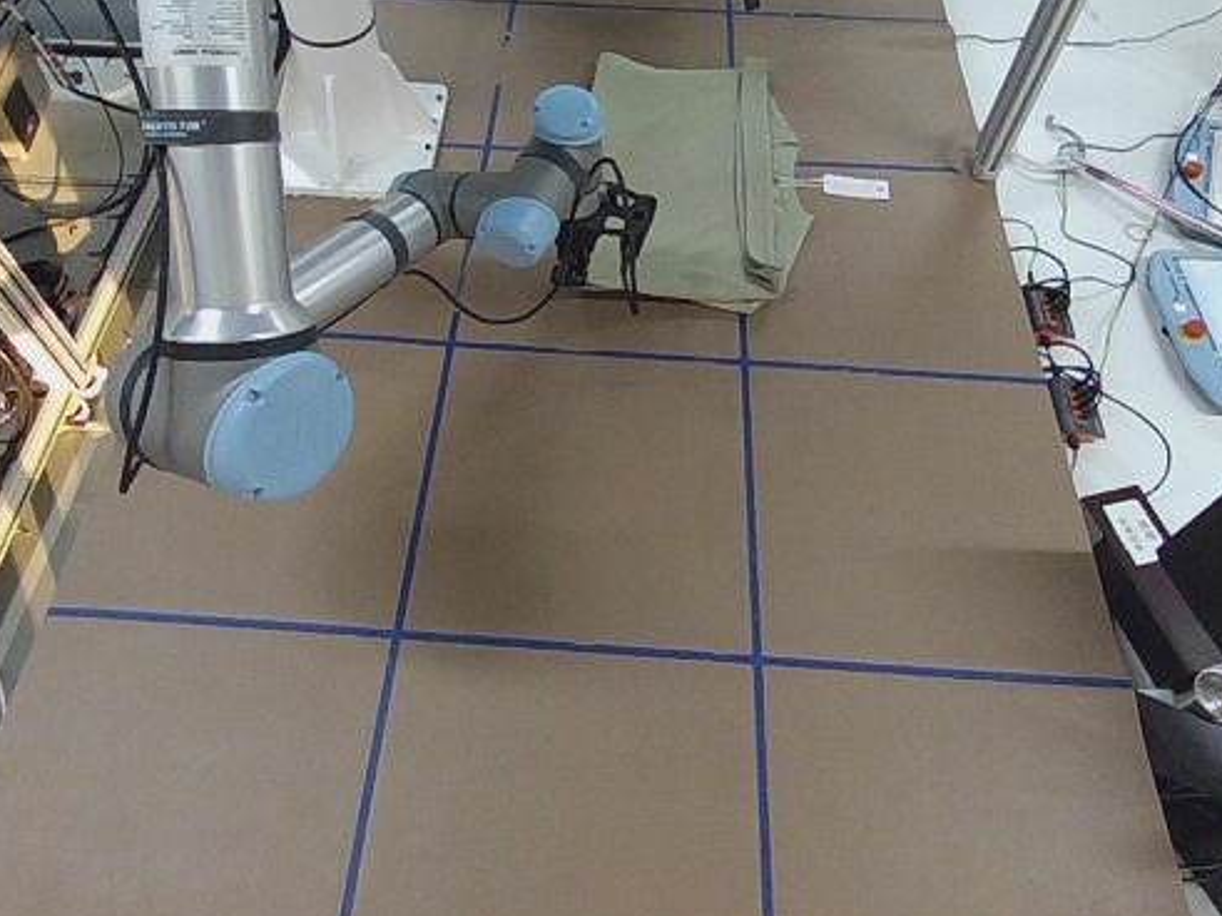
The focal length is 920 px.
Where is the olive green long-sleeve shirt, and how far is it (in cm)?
(713, 148), 146.8 cm
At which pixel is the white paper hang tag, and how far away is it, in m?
(842, 185), 1.430 m
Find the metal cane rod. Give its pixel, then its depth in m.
(1078, 158), 1.622 m
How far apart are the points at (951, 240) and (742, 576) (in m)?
0.641
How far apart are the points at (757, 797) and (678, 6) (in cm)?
135.3
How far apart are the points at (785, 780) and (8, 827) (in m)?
0.776
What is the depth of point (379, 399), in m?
1.198
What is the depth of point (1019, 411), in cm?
118.7
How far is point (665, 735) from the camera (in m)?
0.958
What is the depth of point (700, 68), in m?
1.566
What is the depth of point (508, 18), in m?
1.685
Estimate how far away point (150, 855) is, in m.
0.895
